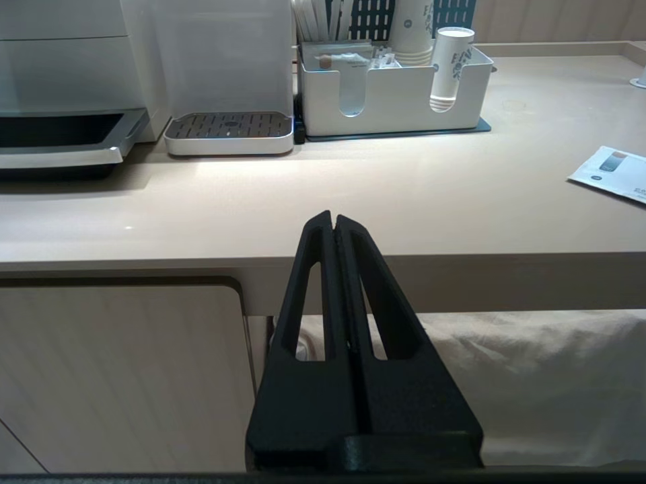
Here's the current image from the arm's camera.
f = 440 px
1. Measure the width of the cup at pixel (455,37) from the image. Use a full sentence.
Measured across, the cup at pixel (455,37) comes to 4.6 cm.
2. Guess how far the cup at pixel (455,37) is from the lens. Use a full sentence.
In camera coordinates, the cup at pixel (455,37) has a depth of 61.9 cm.
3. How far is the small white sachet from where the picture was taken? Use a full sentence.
The range from the camera to the small white sachet is 58.1 cm.
